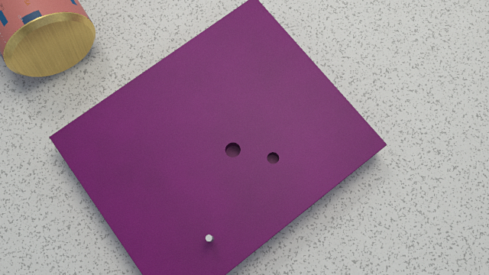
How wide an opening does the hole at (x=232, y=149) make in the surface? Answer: ~1.2 cm.
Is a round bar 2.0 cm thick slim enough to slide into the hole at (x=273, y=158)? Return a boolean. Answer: False
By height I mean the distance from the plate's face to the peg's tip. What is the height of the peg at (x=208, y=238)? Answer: ~1.8 cm.
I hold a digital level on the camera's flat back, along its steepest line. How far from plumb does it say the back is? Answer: ~75°.
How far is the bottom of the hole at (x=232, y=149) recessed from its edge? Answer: ~1.1 cm.
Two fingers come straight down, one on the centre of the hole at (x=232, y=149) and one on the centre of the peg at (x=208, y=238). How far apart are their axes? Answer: ~6.9 cm.
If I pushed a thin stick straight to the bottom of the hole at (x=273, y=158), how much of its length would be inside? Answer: ~0.9 cm.
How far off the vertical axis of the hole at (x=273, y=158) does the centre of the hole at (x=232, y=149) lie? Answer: ~3.2 cm.
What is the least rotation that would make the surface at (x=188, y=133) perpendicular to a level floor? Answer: ~90°.
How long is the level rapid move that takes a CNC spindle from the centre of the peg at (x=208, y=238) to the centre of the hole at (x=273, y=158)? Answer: ~7.6 cm.
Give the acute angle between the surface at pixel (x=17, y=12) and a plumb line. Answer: ~84°.
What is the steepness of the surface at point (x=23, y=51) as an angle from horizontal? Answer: ~90°.
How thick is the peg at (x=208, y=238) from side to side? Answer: ~0.5 cm.
